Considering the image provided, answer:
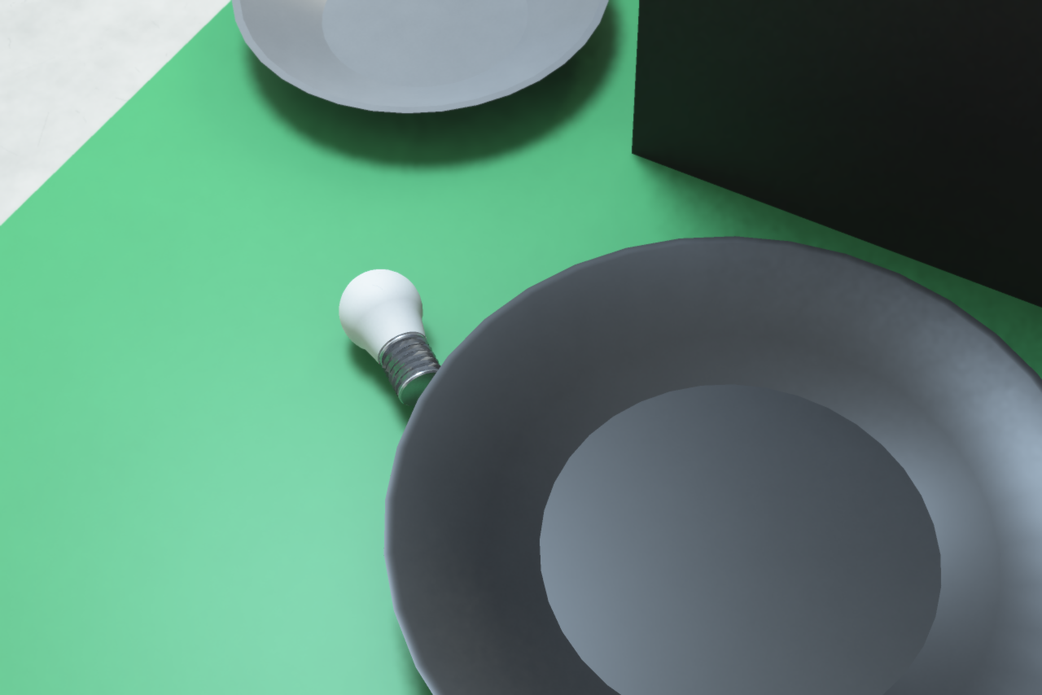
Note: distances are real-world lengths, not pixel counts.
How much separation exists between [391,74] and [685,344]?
0.549 ft

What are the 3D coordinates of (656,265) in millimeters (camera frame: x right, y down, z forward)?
(44, -26, 492)

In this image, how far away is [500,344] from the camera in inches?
18.71

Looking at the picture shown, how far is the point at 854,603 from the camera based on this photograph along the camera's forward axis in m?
0.439

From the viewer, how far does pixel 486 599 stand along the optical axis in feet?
1.425

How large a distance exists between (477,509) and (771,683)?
3.87 inches

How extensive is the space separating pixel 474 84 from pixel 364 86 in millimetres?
41

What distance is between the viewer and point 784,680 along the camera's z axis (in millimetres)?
425

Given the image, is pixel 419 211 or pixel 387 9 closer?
pixel 419 211

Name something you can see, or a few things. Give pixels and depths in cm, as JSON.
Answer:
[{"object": "bulb", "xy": [390, 330], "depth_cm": 47.9}]

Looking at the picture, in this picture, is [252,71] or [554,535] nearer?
[554,535]

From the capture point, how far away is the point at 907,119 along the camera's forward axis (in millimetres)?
475

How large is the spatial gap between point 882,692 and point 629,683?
0.070 meters

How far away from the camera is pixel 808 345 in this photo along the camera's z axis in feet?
1.596

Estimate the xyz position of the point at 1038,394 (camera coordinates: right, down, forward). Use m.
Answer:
(0.155, 0.014, 0.456)

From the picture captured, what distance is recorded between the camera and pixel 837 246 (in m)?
0.524

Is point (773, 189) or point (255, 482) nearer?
point (255, 482)

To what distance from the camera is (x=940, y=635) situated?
43.1 cm
